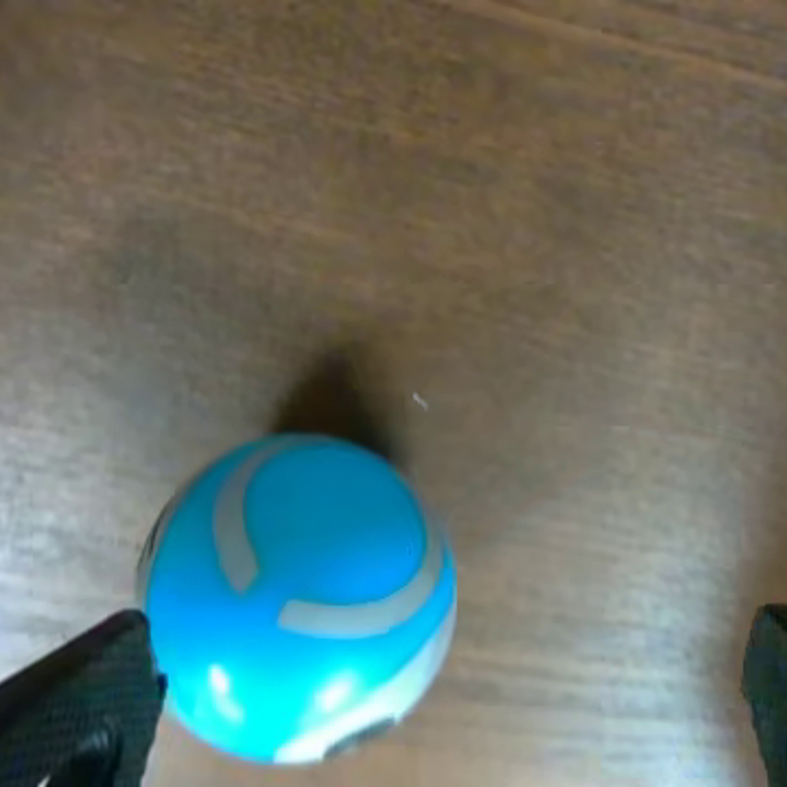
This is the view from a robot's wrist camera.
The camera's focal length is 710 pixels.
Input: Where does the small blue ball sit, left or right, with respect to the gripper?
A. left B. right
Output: A
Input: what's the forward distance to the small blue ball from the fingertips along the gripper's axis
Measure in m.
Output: 0.018 meters.
